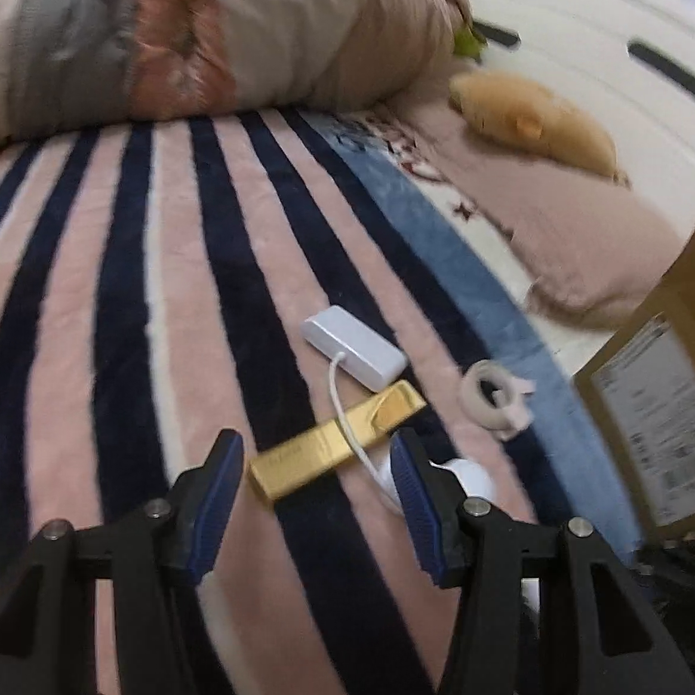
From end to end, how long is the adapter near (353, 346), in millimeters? 54 millimeters
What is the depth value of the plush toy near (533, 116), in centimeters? 30.1 centimeters
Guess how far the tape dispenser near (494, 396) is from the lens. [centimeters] 19.6 centimeters
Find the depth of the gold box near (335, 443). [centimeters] 14.8 centimeters
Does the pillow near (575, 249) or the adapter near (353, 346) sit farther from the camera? the pillow
